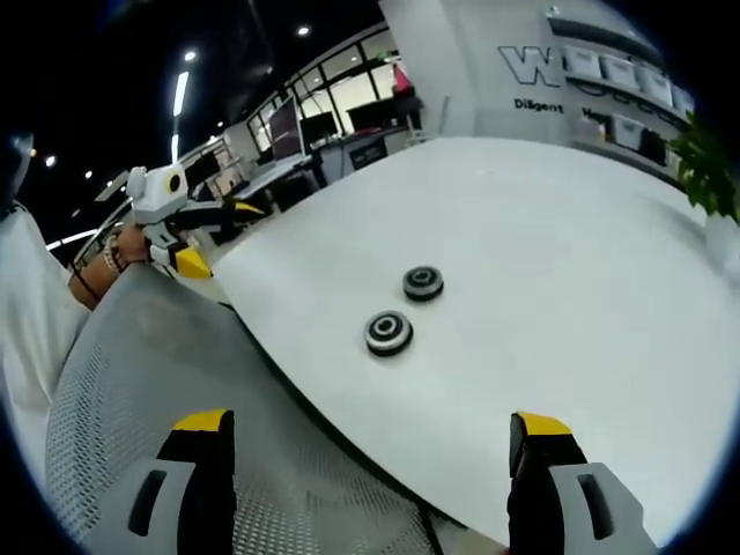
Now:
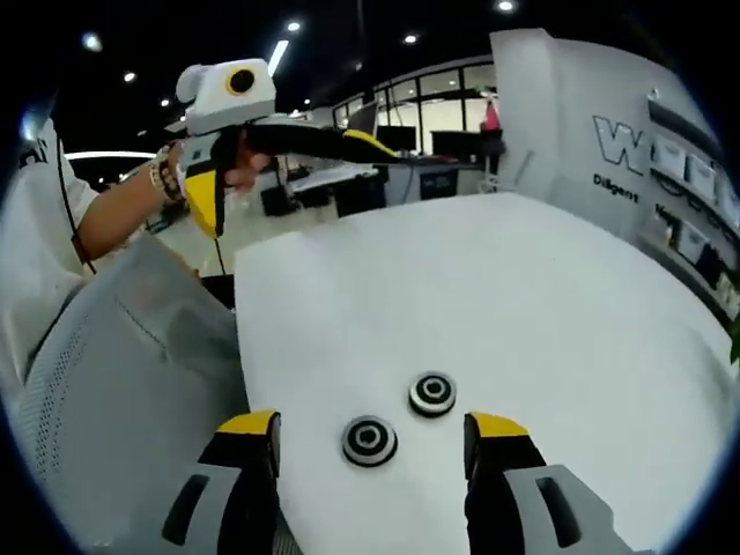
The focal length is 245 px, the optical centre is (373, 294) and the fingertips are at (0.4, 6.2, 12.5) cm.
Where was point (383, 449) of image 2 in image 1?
[401, 333]
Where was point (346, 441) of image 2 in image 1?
[368, 335]
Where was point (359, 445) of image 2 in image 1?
[379, 335]
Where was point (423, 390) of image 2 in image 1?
[413, 280]
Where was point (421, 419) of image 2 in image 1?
[421, 304]
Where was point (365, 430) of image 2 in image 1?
[382, 322]
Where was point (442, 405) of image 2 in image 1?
[432, 286]
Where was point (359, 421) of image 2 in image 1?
[374, 319]
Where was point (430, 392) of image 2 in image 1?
[420, 279]
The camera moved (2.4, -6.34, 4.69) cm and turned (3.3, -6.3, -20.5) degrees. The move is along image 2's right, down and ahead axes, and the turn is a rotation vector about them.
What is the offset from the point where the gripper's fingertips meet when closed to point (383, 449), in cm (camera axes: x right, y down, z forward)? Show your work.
In image 1: (401, 333)
Lens distortion: too large to triangulate
Depth ~ 15.9 cm
Right of the camera ~ 0.8 cm
Down from the camera ~ 11.8 cm
From the fingertips = (right, down, depth) - fingertips = (0.8, 11.8, 15.9) - (0.4, 6.2, 12.5) = (0.4, 5.6, 3.4) cm
Would closing now pinch that exact spot? no
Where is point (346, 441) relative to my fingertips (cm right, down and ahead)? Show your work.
In image 1: (368, 335)
Lens distortion: too large to triangulate
Depth ~ 16.5 cm
Right of the camera ~ -2.1 cm
Down from the camera ~ 11.4 cm
From the fingertips = (right, down, depth) - fingertips = (-2.1, 11.4, 16.5) - (0.4, 6.2, 12.5) = (-2.5, 5.2, 4.0) cm
Would closing now pinch that exact spot? no
